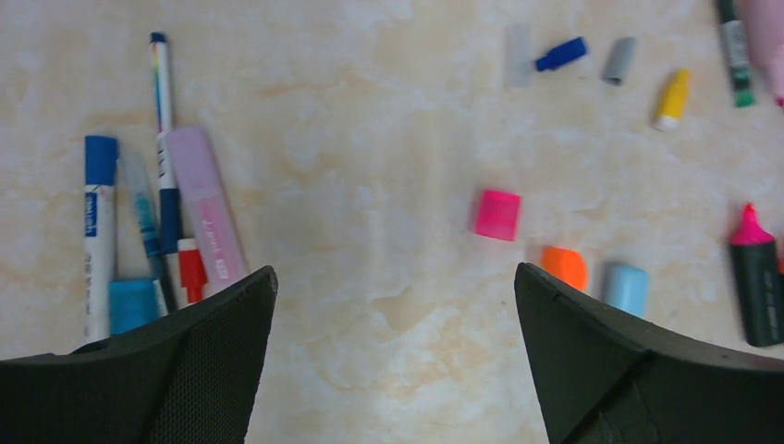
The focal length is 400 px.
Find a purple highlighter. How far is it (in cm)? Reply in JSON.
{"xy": [186, 139], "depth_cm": 25.1}
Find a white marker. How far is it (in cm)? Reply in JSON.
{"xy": [99, 145], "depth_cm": 24.6}
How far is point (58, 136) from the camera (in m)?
0.26
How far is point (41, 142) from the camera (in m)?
0.26
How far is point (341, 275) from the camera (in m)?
0.27
